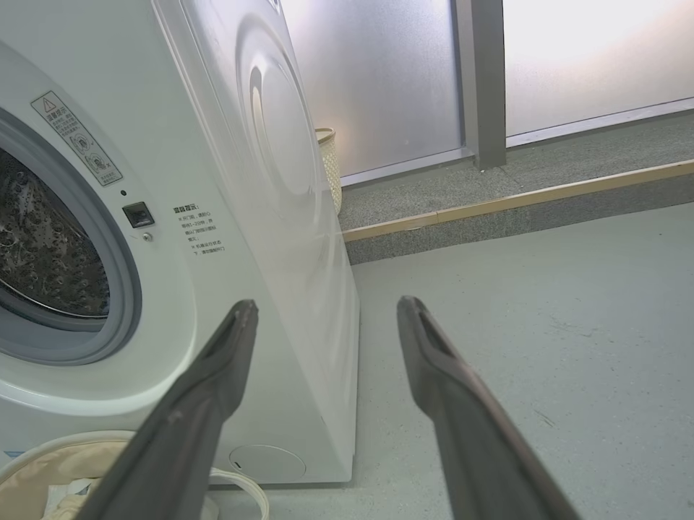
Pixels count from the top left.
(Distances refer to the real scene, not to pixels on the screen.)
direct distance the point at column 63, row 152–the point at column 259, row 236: 179 millimeters
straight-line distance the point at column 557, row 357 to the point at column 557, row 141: 830 millimeters
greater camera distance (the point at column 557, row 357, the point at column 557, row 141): the point at column 557, row 141
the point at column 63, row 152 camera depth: 285 millimeters
